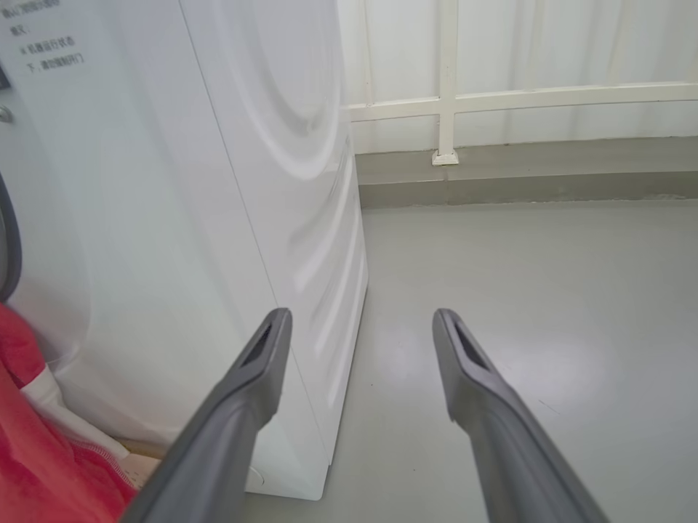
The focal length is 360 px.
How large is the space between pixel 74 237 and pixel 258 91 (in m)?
0.158

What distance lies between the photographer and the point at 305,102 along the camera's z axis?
37.4cm

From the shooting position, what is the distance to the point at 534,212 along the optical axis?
2.988 ft

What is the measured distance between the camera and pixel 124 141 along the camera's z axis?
16.8cm

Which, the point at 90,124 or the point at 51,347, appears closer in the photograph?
the point at 90,124

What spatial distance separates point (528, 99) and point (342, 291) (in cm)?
81.1

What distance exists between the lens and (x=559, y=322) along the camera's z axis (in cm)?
59.9

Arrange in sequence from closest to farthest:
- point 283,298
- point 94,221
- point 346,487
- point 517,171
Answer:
point 94,221, point 283,298, point 346,487, point 517,171

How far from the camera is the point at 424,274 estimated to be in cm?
75.5

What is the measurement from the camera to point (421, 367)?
0.557m

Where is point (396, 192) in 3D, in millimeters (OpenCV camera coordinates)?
(127, -190, 1005)

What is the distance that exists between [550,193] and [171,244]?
975 mm

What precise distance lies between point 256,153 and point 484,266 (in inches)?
23.95

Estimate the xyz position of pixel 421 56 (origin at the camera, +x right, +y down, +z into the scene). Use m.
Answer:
(0.189, -0.545, 0.990)

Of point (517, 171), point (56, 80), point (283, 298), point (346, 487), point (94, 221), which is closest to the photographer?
point (56, 80)

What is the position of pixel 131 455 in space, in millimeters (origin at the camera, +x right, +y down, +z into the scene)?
(-221, 195, 341)

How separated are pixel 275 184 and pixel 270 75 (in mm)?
82

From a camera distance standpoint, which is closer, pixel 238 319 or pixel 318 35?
pixel 238 319

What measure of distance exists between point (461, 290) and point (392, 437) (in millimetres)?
334

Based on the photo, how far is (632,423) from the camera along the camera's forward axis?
0.436 meters

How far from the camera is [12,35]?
0.484 feet

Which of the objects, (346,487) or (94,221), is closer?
(94,221)

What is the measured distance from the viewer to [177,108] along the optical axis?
17.8 cm
